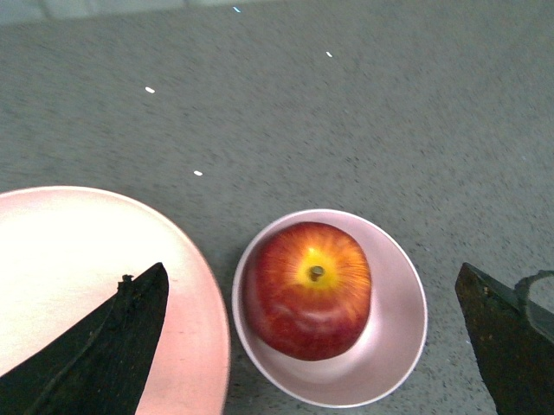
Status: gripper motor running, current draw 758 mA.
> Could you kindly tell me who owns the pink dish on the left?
I'm sorry, but the photo can't show who owns that dish.
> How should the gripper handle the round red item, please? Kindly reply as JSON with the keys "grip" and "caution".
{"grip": "gentle, around its sides", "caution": "avoid squeezing hard, as it may bruise"}
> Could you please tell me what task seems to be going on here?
Moving a fruit between dishes
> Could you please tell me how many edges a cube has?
12 edges
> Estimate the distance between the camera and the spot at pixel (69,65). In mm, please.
About 333 mm.
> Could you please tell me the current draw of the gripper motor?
758 mA
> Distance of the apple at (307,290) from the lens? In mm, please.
About 182 mm.
